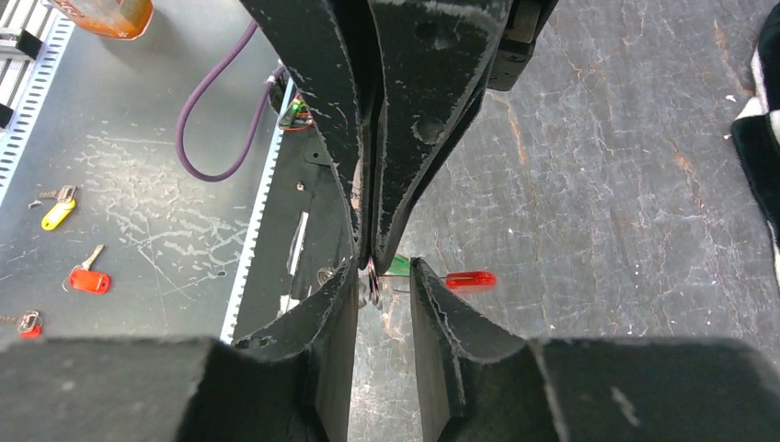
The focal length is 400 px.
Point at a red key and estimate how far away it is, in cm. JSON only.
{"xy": [90, 281], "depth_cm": 45.7}
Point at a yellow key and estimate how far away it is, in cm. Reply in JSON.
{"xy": [61, 211], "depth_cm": 48.3}
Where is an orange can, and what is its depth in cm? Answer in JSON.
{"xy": [115, 18], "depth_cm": 49.9}
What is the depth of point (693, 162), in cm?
42.3
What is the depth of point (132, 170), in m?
0.492
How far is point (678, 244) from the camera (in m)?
0.405
